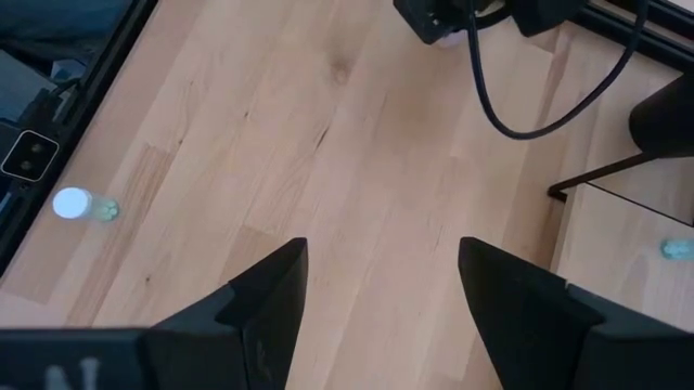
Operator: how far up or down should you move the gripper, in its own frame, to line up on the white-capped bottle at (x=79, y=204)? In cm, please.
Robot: Down 5.9cm.
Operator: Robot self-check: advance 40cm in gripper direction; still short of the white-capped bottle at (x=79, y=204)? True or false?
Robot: False.
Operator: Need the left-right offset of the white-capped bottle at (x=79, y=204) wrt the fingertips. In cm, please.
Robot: Left 24.1cm.
